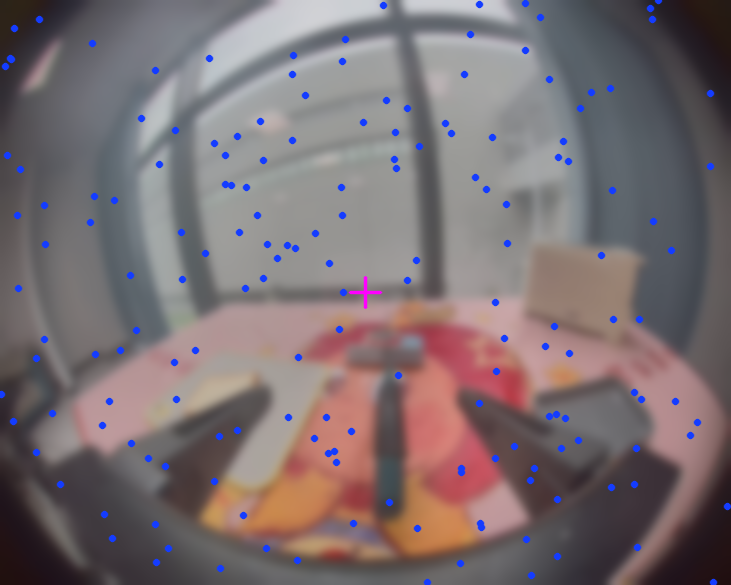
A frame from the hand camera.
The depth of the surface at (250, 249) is 108.2 centimeters.
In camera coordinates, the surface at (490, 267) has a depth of 80.0 centimeters.
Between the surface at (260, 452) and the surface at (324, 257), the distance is 91.4 centimeters.
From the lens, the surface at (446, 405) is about 20.4 centimeters away.
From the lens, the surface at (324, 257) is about 99.9 centimeters away.
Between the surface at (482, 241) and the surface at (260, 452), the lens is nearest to the surface at (260, 452).
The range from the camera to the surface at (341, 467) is 14.9 centimeters.
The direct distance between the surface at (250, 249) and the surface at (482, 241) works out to 123.4 centimeters.
